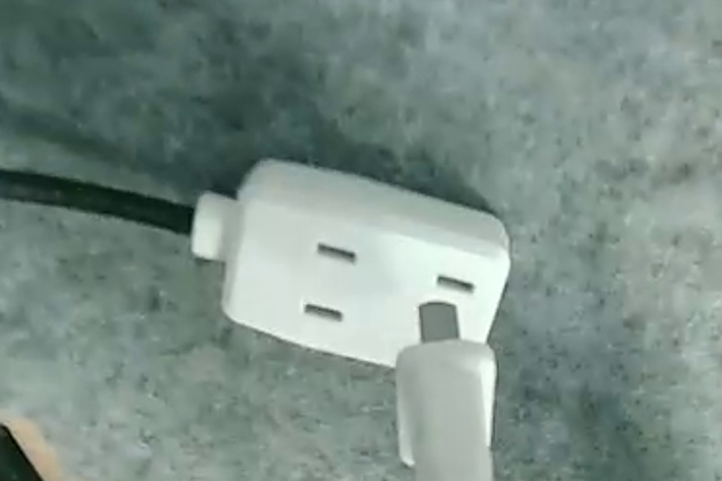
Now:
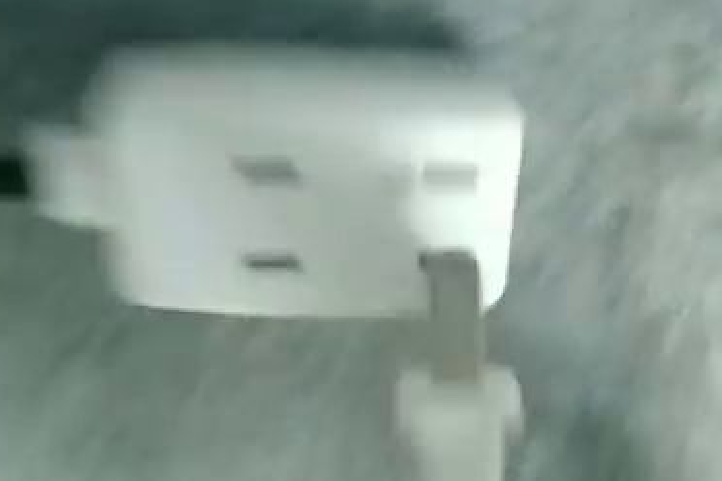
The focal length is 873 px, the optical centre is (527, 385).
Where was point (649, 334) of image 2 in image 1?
[631, 331]
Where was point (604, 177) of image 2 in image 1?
[580, 203]
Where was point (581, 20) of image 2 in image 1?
[550, 88]
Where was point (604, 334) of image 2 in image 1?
[594, 330]
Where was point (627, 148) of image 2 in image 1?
[596, 180]
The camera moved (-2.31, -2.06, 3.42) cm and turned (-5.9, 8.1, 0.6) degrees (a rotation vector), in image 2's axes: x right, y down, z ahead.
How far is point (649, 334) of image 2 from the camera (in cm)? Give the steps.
Same point in image 1: (631, 331)
Lens distortion: small
With the camera's turn undone = (631, 331) rotated by (5.9, -8.1, -0.6) degrees = (506, 240)
Disparity in x = 506 - 649 = -143 px
Pixels from centre = 506 - 527 = -21 px
Depth = (focal length * move right - pixels from centre * move ahead) / disparity = (873 * (-2.31) - (-21) * 3.42) / (-143) = (-2016.63 - (-71.82)) / (-143) = -1944.81 / (-143) = 13.6 cm
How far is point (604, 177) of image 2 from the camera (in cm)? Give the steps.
Same point in image 1: (580, 203)
Lens distortion: small
With the camera's turn undone = (580, 203) rotated by (5.9, -8.1, -0.6) degrees = (454, 106)
Disparity in x = 454 - 604 = -150 px
Pixels from centre = 454 - 527 = -73 px
Depth = (focal length * move right - pixels from centre * move ahead) / disparity = (873 * (-2.31) - (-73) * 3.42) / (-150) = (-2016.63 - (-249.66)) / (-150) = -1766.97 / (-150) = 11.8 cm
